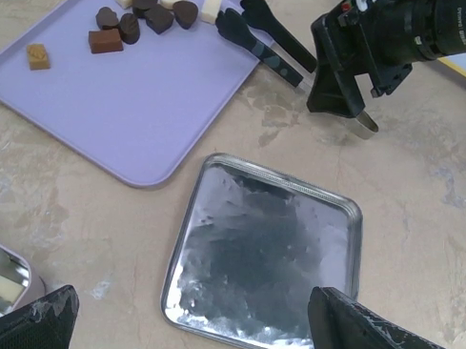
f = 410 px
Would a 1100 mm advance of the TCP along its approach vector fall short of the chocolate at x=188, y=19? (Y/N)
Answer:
N
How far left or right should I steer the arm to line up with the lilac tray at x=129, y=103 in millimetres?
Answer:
left by 95
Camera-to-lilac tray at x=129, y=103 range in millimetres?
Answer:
445
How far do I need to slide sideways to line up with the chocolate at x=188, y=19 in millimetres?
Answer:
left by 34
